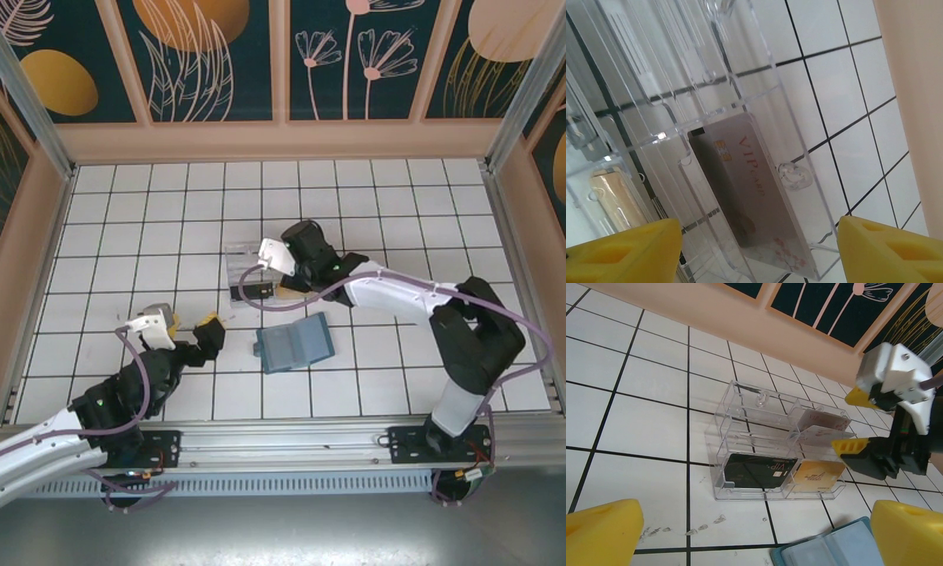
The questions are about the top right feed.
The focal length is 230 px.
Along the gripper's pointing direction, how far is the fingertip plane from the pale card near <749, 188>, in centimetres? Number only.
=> 2.8
